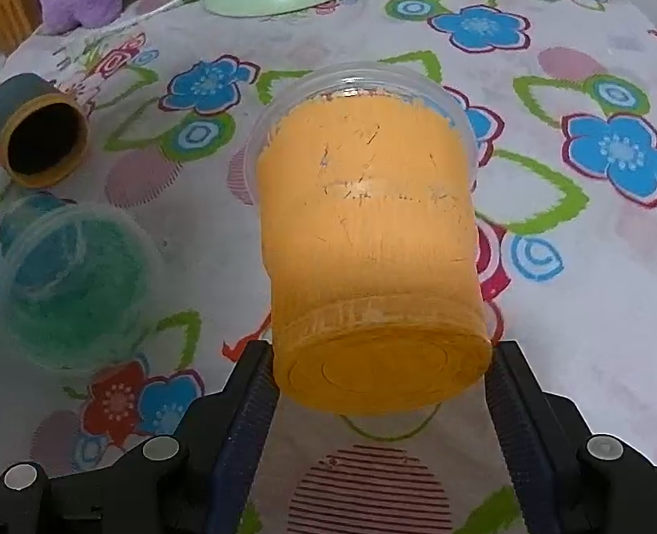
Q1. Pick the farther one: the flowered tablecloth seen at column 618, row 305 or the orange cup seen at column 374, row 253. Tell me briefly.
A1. The more distant is the flowered tablecloth.

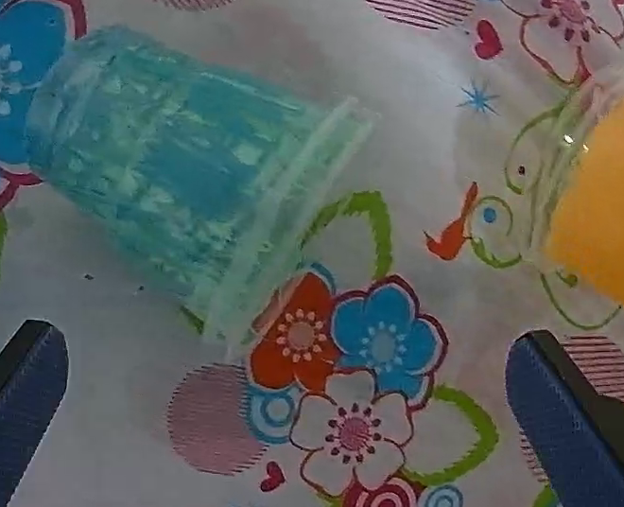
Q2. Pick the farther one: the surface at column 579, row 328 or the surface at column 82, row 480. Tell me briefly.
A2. The more distant is the surface at column 579, row 328.

